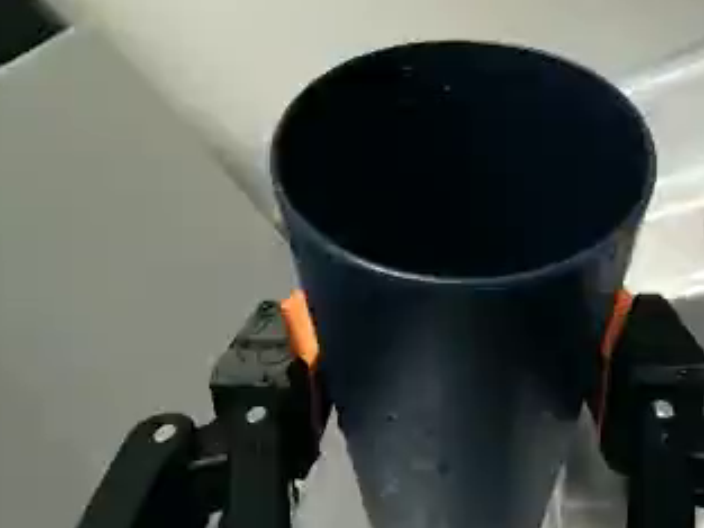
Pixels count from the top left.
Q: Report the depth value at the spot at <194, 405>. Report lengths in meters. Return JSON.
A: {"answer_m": 0.417}
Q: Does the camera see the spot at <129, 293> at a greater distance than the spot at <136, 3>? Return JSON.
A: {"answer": false}
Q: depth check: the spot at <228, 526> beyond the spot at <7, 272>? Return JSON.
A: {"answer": false}
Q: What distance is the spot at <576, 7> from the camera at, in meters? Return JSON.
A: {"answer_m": 0.367}
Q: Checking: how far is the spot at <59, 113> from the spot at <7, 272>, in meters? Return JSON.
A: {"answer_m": 0.110}
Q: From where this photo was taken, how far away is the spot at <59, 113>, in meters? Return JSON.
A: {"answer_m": 0.380}
